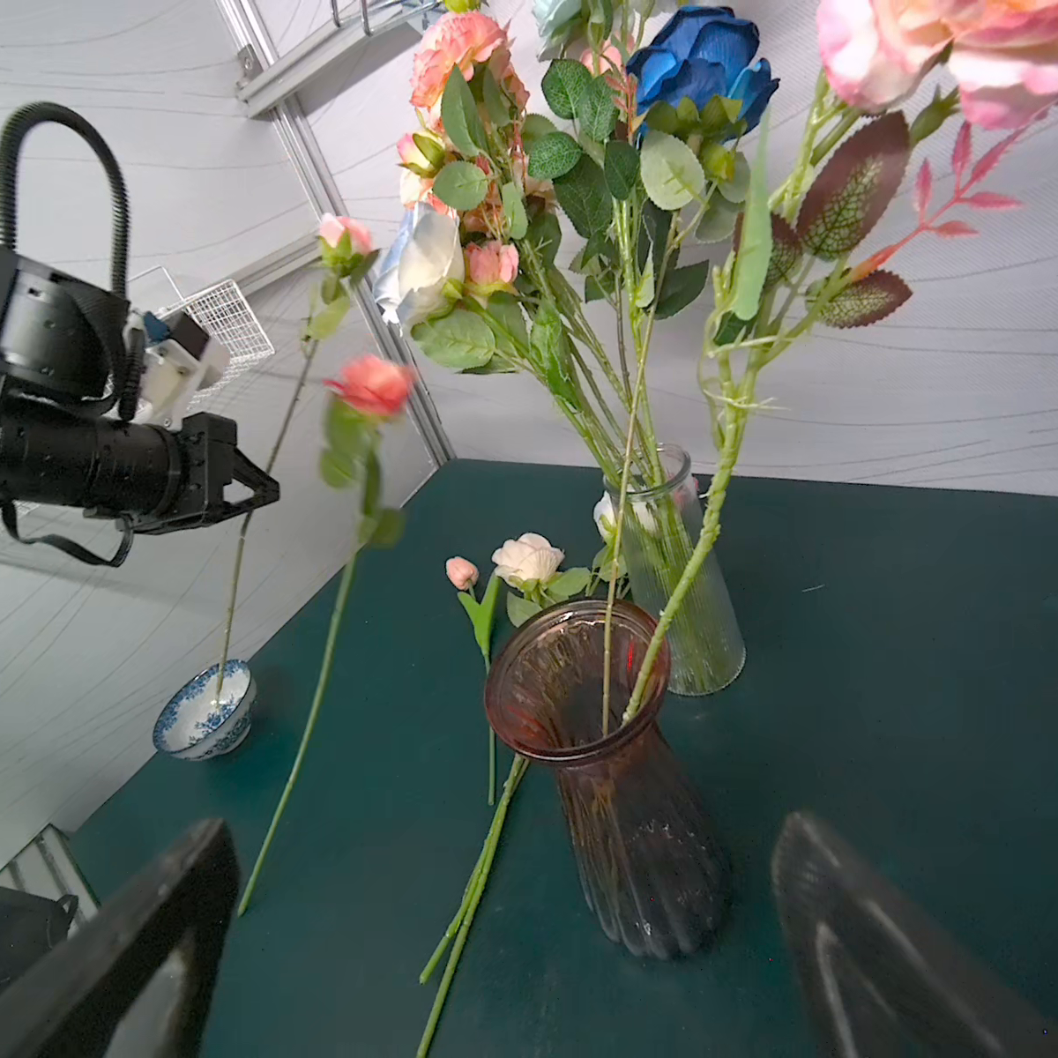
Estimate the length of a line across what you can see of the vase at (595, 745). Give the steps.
Physical size: about 22.0 cm
Opposite edges: (556, 606), (656, 957)
Size in pixels = sqrt((656 - 556)^2 + (957 - 606)^2) = 365 px
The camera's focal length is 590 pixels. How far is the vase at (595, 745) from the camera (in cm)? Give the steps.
Depth = focal length * physical size / size in pixels = 590 * 22.0 / 365 = 35.6 cm
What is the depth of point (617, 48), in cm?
39.7
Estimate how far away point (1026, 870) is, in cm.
35.5
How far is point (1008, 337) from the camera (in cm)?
51.8
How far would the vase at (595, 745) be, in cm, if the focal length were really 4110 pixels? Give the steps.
Depth = focal length * physical size / size in pixels = 4110 * 22.0 / 365 = 247.7 cm
